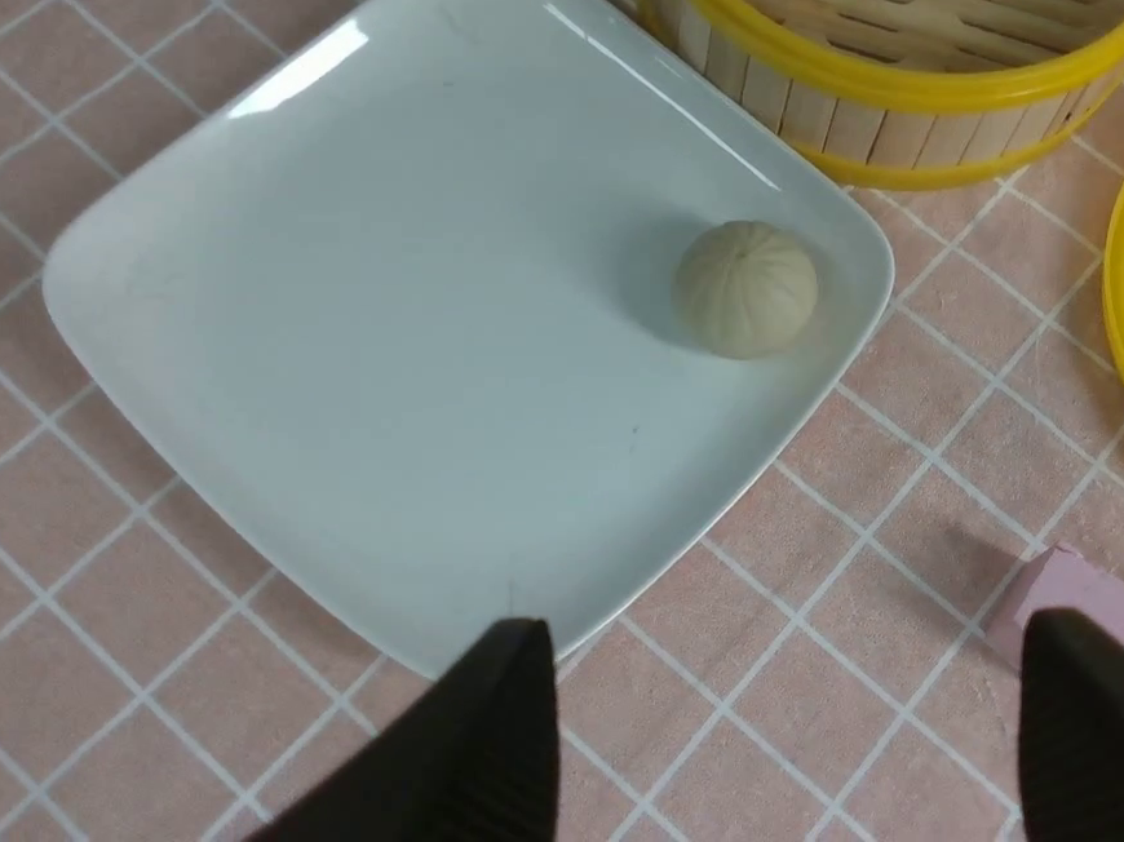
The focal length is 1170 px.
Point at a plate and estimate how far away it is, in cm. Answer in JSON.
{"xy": [358, 295], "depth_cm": 43.7}
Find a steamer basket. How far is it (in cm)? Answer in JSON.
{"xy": [921, 36], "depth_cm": 48.0}
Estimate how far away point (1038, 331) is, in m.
0.46
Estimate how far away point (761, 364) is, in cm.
43.9
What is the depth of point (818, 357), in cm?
43.6
